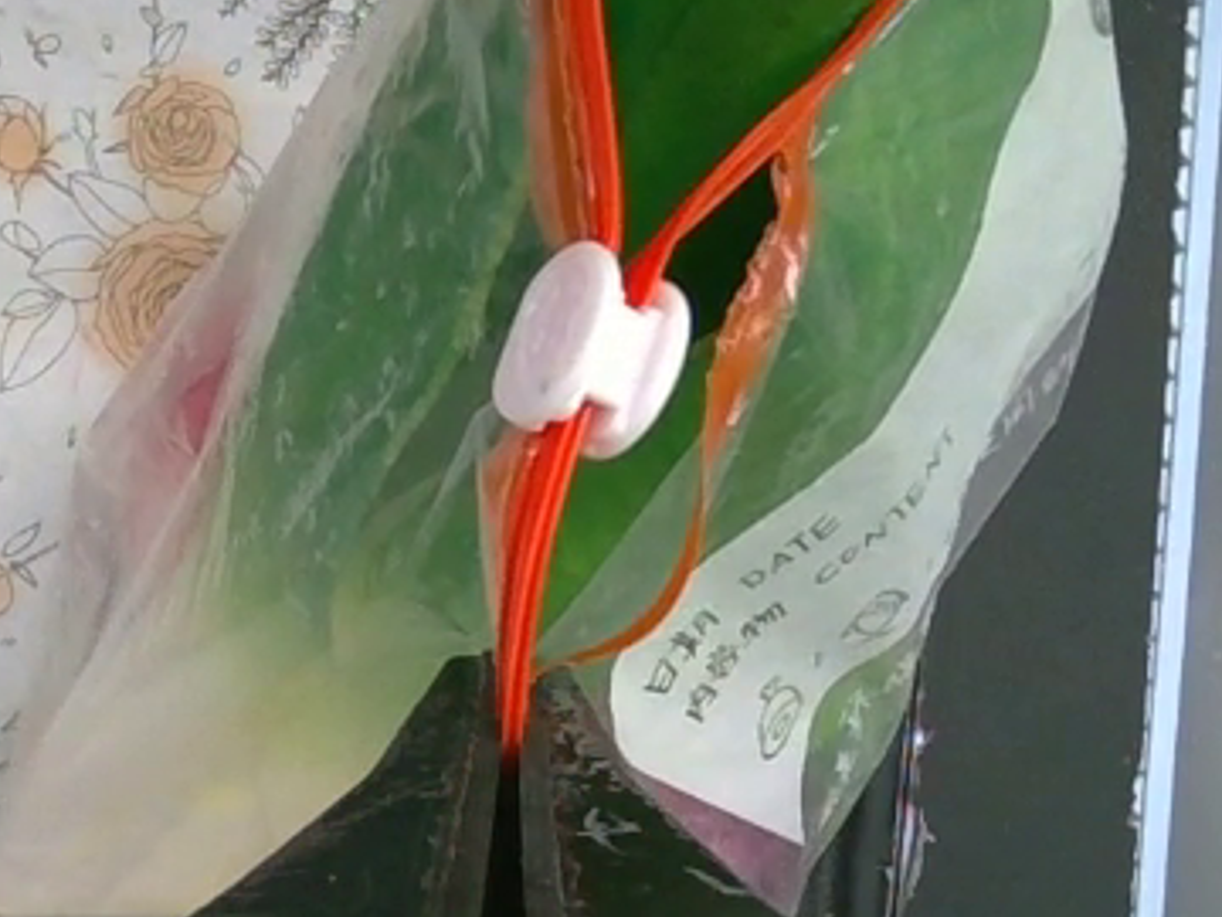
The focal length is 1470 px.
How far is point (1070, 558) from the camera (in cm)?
35.6
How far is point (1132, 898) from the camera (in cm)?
34.8
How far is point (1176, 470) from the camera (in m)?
0.361
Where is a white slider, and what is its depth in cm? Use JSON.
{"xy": [599, 351], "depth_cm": 12.0}
